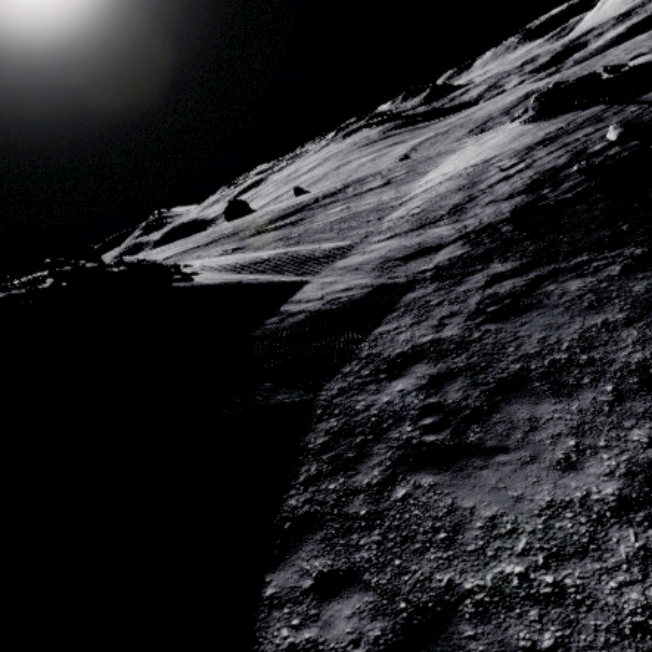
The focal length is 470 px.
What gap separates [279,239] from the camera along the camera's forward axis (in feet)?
74.0

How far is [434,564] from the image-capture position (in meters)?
5.56

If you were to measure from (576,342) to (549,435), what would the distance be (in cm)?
239

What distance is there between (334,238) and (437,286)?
334 inches

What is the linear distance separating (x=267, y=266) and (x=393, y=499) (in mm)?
12501

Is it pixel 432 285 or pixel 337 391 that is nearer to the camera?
pixel 337 391

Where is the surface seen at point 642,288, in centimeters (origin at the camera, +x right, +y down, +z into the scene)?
(612, -75, 918)

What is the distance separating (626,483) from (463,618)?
257 centimetres

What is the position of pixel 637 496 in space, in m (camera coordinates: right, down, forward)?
(3.58, 1.94, 5.57)

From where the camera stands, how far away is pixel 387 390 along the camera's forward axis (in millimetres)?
8852

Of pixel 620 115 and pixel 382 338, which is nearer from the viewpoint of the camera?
pixel 382 338

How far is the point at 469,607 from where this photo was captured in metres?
5.03

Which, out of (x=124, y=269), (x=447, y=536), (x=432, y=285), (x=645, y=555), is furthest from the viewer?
(x=124, y=269)

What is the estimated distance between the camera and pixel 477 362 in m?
8.76

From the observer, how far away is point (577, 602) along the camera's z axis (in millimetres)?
4784

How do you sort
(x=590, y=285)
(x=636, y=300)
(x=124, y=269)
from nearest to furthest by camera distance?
1. (x=636, y=300)
2. (x=590, y=285)
3. (x=124, y=269)

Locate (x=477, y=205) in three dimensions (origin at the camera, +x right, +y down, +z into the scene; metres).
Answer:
(5.42, -4.34, 16.78)

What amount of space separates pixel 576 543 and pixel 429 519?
1620 millimetres

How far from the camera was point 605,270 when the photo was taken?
401 inches

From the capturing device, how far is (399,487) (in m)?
6.70

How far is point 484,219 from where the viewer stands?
15.6 m

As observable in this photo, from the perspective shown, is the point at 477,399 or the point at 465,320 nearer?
the point at 477,399

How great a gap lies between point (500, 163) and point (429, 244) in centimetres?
637
